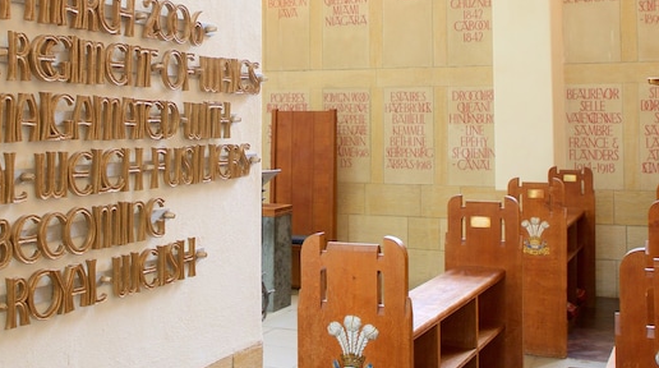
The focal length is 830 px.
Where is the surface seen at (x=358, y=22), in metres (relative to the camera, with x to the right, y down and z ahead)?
(0.35, -2.00, 10.22)

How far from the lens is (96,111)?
209 centimetres

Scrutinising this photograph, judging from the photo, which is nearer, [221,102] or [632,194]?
[221,102]

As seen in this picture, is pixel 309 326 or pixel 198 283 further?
pixel 309 326

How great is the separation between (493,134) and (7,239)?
834 centimetres

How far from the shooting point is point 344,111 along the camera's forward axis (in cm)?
1030

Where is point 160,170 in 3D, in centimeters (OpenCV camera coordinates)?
(-49, -4, 237)

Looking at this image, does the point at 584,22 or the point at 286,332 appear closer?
the point at 286,332

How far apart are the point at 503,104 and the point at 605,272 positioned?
2325 mm

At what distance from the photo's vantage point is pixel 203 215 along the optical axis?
2626 millimetres

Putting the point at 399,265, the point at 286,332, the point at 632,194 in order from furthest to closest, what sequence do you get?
the point at 632,194, the point at 286,332, the point at 399,265

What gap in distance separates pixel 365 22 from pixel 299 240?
2.84 m

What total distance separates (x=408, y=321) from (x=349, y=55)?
7.20m

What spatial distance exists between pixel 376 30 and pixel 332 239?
2622 millimetres

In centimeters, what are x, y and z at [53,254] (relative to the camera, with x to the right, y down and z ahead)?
(-67, 17, 199)

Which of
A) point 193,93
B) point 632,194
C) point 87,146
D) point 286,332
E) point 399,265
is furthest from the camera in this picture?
point 632,194

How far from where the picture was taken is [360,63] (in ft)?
33.5

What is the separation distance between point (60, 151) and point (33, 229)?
0.67 feet

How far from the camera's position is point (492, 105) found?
9757mm

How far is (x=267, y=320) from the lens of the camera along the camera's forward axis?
7712 millimetres

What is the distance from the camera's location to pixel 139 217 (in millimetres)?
2301

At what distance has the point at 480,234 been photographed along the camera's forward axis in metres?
5.14

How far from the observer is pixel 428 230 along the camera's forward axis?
10.0 metres
